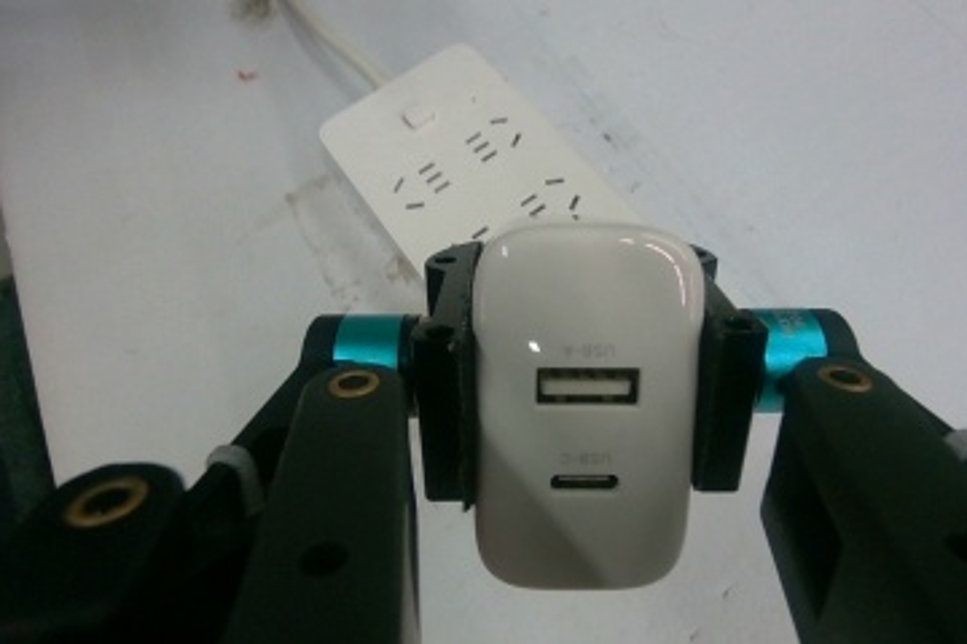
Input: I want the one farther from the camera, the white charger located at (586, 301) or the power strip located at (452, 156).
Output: The power strip.
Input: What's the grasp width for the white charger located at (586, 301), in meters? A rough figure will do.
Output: 0.03 m.
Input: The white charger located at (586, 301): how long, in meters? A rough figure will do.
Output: 0.06 m.
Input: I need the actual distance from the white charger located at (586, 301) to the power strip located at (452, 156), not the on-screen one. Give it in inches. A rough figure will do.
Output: 7 in.
